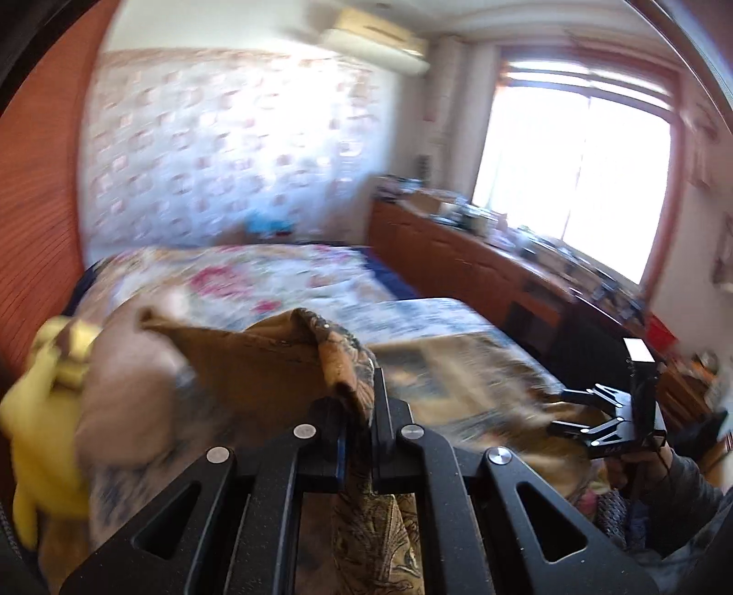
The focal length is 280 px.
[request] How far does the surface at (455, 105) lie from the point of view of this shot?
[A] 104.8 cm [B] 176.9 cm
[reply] [B] 176.9 cm
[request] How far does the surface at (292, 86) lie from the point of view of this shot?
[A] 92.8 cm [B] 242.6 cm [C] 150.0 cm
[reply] [C] 150.0 cm
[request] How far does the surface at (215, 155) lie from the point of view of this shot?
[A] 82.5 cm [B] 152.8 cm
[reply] [B] 152.8 cm
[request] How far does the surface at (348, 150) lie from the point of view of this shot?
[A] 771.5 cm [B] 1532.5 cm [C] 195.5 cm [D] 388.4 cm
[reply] [C] 195.5 cm
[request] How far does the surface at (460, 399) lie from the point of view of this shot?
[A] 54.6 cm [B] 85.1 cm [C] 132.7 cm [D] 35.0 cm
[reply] [D] 35.0 cm
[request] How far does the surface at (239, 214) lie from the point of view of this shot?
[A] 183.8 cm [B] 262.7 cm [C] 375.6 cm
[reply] [A] 183.8 cm
